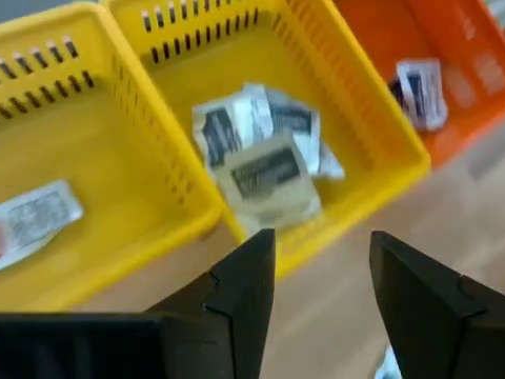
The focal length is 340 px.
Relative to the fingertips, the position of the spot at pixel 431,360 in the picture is lower.
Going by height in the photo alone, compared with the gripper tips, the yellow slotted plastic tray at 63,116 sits higher.
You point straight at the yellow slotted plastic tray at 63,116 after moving 13.7 centimetres left and 3.2 centimetres up.
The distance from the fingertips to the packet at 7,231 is 16.3 centimetres.
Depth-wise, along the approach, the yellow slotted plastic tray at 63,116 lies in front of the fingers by 9.2 centimetres.
